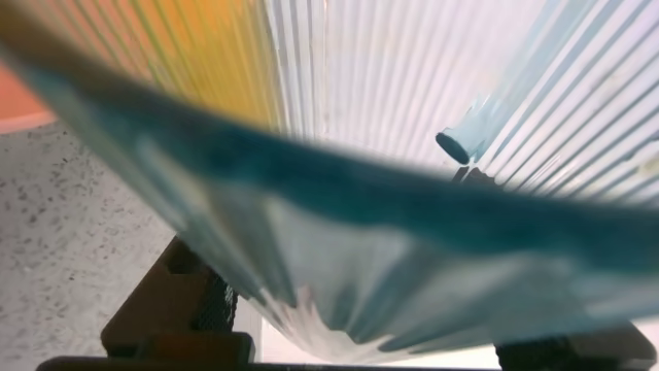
| the spot at (62, 309) or the spot at (123, 329) farther away | The spot at (62, 309). |
| farther from lens, the spot at (147, 215) or the spot at (85, 200) | The spot at (147, 215). |
| distant one of the spot at (140, 333), the spot at (68, 285) | The spot at (68, 285). |
| the spot at (149, 256) camera range | 26cm. |
| d(the spot at (149, 256), the spot at (62, 309)) | 7cm. |
